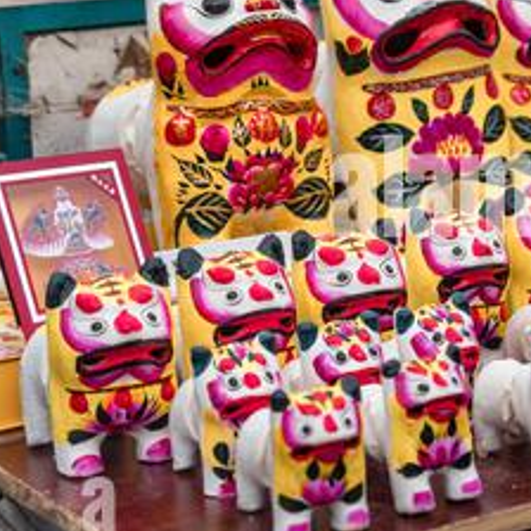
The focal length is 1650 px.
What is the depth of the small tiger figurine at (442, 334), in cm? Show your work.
Edge pixels: (394, 342), (479, 342)
Actual span ~ 9.0 cm
Span in the image = 479 - 394 = 85 px
Depth = focal length * actual span / span in the image = 1650 * 9.0 / 85 = 174.7 cm
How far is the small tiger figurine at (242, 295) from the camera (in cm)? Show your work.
Edge pixels: (188, 247), (188, 374)
Actual span ~ 13.6 cm
Span in the image = 374 - 247 = 127 px
Depth = focal length * actual span / span in the image = 1650 * 13.6 / 127 = 176.7 cm
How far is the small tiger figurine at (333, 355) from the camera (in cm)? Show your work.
Edge pixels: (293, 362), (383, 362)
Actual span ~ 9.4 cm
Span in the image = 383 - 293 = 90 px
Depth = focal length * actual span / span in the image = 1650 * 9.4 / 90 = 172.3 cm
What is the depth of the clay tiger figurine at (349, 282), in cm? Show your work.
Edge pixels: (292, 280), (406, 280)
Actual span ~ 12.9 cm
Span in the image = 406 - 292 = 114 px
Depth = focal length * actual span / span in the image = 1650 * 12.9 / 114 = 186.7 cm
